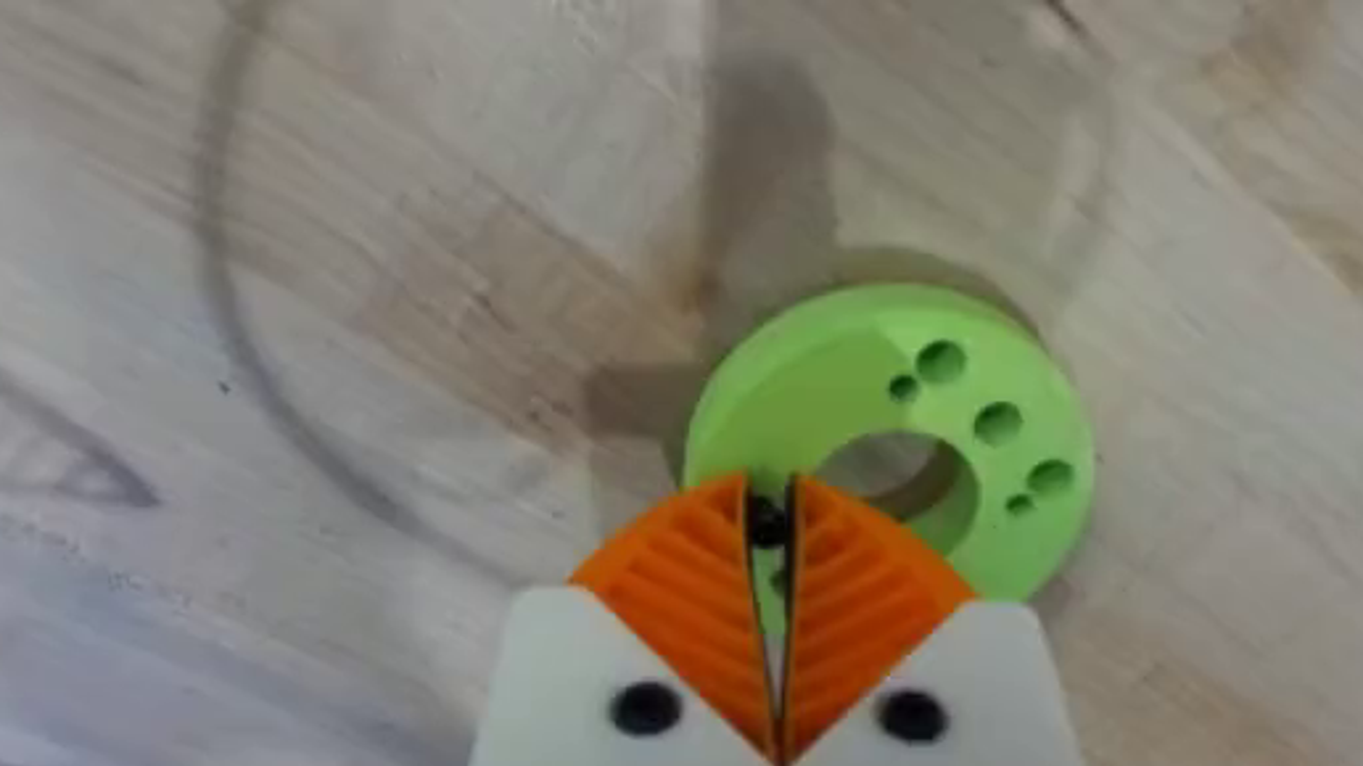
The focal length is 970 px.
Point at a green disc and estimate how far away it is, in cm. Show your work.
Pixel: (891, 357)
Edges: (730, 354), (1092, 489)
Span in the image = sqrt((1092 - 730)^2 + (489 - 354)^2) = 386 px
Actual span ≈ 8.2 cm
Distance from the camera = focal length * actual span / span in the image = 970 * 8.2 / 386 = 20.6 cm
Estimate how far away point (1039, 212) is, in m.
0.197
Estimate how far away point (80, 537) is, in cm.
23.0
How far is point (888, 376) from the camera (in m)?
0.192
